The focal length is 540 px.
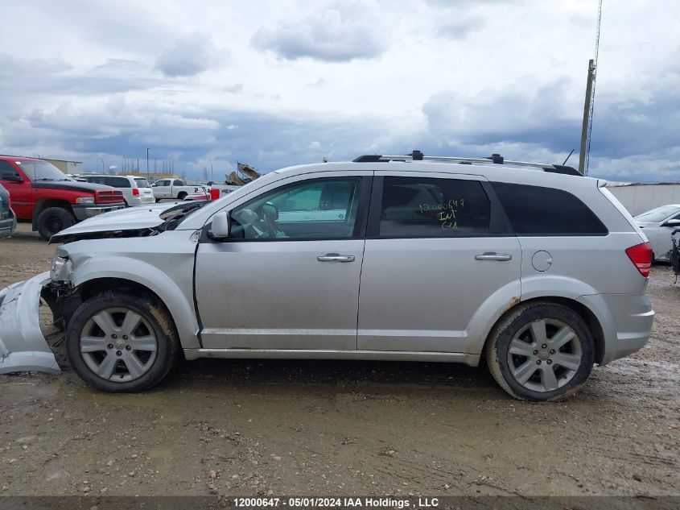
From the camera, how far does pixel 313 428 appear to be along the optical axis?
361 centimetres

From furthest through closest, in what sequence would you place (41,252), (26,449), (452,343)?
(41,252), (452,343), (26,449)

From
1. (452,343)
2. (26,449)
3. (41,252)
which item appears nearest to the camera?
(26,449)

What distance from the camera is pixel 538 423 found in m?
3.76

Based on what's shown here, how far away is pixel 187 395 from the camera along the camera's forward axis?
13.4 feet

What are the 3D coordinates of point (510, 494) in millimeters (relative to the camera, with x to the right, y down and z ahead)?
(936, 1311, 2947)

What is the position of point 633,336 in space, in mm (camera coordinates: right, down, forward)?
(2162, 598, 3955)

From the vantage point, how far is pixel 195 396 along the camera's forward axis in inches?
160

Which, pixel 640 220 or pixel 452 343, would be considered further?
pixel 640 220

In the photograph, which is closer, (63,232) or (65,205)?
(63,232)

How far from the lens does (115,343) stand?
3.99 m

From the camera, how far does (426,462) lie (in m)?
3.23

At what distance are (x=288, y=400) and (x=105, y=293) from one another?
1.57 metres

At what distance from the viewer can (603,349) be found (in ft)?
13.0

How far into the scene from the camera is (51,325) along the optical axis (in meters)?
5.46

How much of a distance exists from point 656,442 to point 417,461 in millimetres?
1654

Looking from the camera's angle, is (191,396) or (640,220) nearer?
(191,396)

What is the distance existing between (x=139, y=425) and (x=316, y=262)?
1.62m

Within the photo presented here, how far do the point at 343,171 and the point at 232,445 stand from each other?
2.10 meters

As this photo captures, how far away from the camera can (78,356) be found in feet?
13.1

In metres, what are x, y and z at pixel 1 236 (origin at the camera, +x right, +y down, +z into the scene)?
(-5.74, -0.31, 9.11)

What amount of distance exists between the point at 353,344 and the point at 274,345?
0.58 m

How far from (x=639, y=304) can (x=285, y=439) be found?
271 cm
